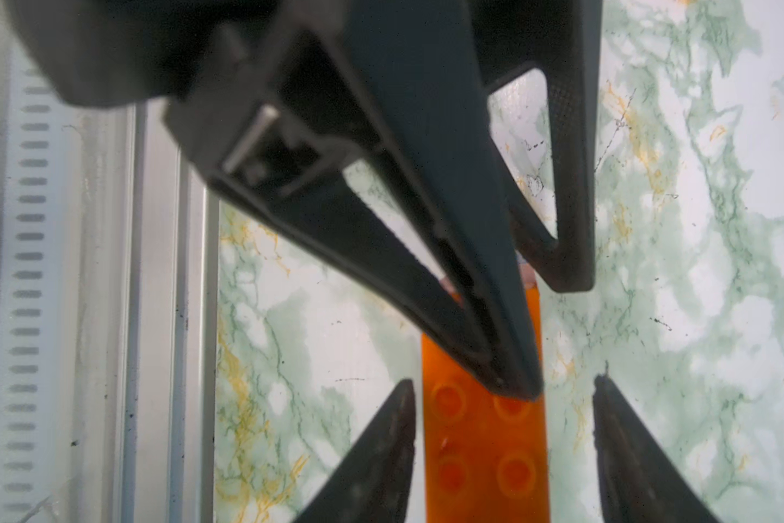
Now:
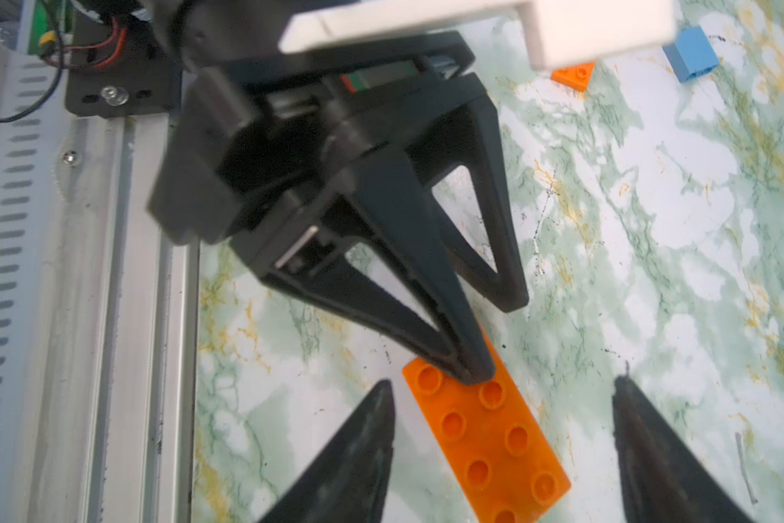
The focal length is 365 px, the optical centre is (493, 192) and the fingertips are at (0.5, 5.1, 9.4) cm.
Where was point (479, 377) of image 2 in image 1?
[517, 392]
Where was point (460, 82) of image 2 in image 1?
out of view
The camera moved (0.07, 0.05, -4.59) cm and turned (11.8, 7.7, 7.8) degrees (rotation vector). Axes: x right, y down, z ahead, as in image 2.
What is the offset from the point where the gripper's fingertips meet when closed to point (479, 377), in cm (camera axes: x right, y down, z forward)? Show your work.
Match in image 1: (517, 392)
Lens distortion: small
With the camera's turn undone = (517, 392) rotated by (-11.8, -7.7, -7.8) degrees = (504, 500)
Shift in y = 500 − 377 = 123 px
Pixels from centre = 500 − 192 = 308 px
Depth = (focal length × move down − pixels from centre × move ahead) ÷ shift = (365 × 0.05 − 308 × (-4.59)) ÷ 123 = (18.25 − (-1413.72)) ÷ 123 = 1431.97 ÷ 123 = 11.6 cm
Right of the camera ≈ -0.5 cm
Down from the camera ≈ 5.5 cm
From the fingertips = (right, down, depth) − fingertips = (-0.5, 5.5, 11.6) − (0.5, 5.1, 9.4) = (-1.0, 0.4, 2.2) cm
Is that point where the fingertips would close? no
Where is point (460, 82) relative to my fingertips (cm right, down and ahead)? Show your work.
Match in image 1: out of view, so can't triangulate
Depth ≈ 13.0 cm
Right of the camera ≈ -1.2 cm
Down from the camera ≈ -3.6 cm
From the fingertips = (right, down, depth) − fingertips = (-1.2, -3.6, 13.0) − (0.5, 5.1, 9.4) = (-1.7, -8.7, 3.6) cm
Is that point where the fingertips would close? no
